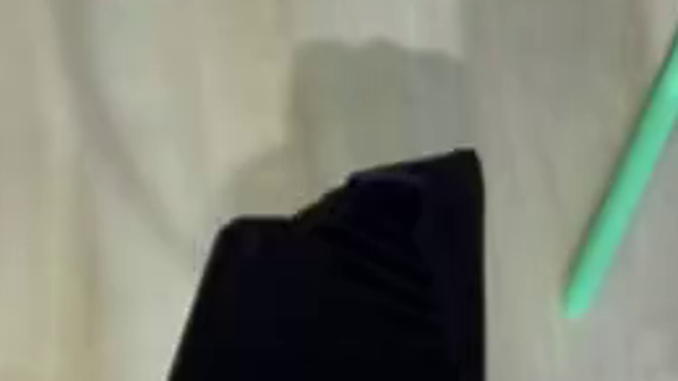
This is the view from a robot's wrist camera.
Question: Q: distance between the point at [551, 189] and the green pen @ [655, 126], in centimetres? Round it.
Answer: approx. 4 centimetres

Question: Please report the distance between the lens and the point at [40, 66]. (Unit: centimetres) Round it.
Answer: approx. 33 centimetres

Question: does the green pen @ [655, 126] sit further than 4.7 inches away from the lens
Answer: yep

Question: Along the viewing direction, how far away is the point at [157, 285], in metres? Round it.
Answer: approx. 0.35 metres

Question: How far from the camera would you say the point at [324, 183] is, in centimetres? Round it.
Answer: approx. 33 centimetres

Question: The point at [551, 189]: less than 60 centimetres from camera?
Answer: yep

